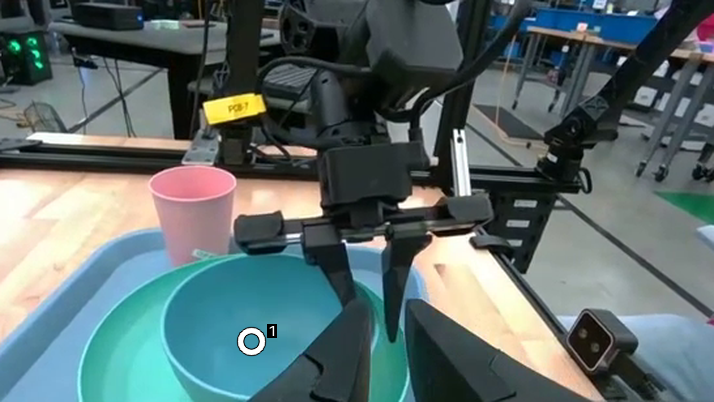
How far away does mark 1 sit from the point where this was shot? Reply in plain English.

From the look of it, mark 1 is 0.354 metres from the camera.

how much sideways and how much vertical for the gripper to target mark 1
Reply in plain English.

The planar move that aligns the end effector with mark 1 is 0.089 metres to the left and 0.146 metres down.

